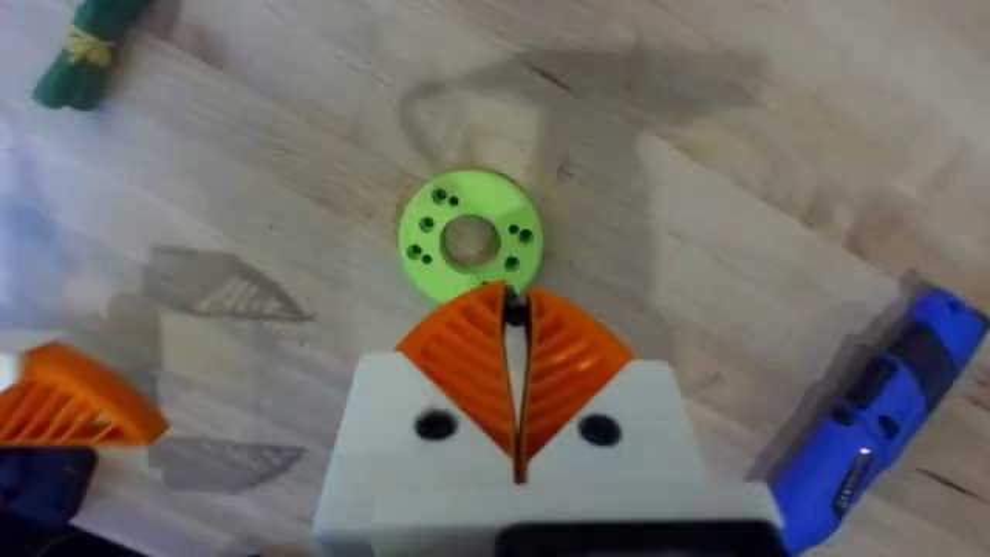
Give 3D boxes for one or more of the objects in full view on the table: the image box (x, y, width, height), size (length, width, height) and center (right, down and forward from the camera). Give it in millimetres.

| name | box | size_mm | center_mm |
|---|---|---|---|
| lime green ring | [398, 170, 145, 133] | [85, 75, 20] | [-16, -29, 349] |

